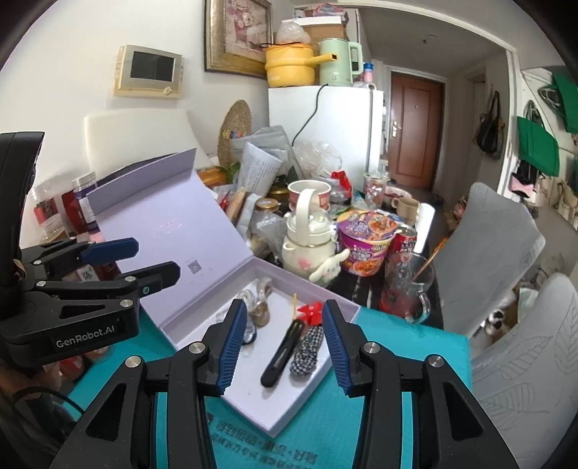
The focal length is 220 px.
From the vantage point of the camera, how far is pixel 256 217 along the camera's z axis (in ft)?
1.466

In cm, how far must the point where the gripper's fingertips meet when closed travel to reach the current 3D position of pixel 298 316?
25.4

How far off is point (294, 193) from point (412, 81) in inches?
145.17

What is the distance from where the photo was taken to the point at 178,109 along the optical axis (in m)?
0.540

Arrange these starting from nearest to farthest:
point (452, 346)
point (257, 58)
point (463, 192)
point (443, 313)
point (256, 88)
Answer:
point (452, 346) < point (443, 313) < point (257, 58) < point (256, 88) < point (463, 192)

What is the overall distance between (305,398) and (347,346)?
230 millimetres

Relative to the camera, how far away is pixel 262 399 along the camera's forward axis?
252mm

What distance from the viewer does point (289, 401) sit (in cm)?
24.8

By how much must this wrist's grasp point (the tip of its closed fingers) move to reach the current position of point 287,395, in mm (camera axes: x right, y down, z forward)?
(3, 169, 127)

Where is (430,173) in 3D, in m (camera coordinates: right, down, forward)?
(2.414, -1.208, 2.971)

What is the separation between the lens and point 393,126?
2.895m

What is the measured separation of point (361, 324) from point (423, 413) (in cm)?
32.0

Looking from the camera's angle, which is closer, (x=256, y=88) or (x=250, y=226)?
(x=250, y=226)

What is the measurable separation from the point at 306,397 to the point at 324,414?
0.038 metres

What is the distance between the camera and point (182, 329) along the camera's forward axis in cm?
32.7

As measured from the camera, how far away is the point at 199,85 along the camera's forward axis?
1.900 ft

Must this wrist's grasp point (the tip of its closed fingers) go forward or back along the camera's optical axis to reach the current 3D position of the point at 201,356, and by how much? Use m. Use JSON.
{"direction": "back", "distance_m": 0.057}

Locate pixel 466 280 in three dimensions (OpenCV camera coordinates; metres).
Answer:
(0.569, 0.107, 0.518)

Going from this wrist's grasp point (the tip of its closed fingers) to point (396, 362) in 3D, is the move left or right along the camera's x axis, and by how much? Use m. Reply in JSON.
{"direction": "right", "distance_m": 0.041}

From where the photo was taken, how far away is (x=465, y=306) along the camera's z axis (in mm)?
479

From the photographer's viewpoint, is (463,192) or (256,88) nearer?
(256,88)

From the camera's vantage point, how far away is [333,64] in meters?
0.690

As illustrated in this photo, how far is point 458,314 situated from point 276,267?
57.3cm

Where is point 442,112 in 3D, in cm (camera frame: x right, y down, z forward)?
(243.7, -206.6, 231.3)

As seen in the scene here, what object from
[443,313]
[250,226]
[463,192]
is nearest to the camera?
[250,226]

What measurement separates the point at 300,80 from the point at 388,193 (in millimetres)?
604

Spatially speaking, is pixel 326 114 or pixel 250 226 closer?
pixel 250 226
